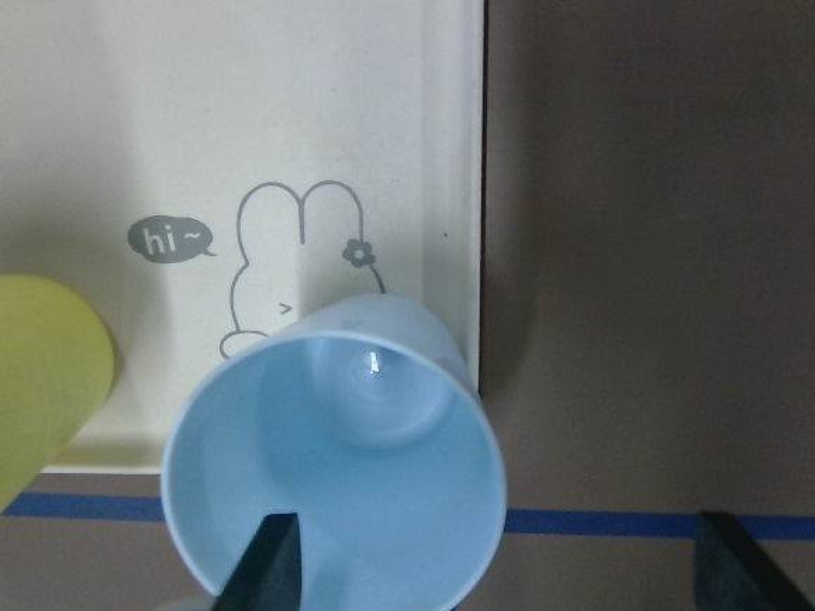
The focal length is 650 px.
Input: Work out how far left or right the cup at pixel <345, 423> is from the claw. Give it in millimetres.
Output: Left by 50 mm.
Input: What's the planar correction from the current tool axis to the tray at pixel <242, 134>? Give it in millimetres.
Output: Left by 80 mm / up by 102 mm.
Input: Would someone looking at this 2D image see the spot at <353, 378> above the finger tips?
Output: Yes.
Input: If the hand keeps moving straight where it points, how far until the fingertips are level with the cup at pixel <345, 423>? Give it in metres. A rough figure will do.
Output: About 0.07 m.
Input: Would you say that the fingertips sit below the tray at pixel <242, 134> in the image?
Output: Yes.
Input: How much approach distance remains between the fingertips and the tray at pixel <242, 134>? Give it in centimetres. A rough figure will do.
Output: About 6 cm.
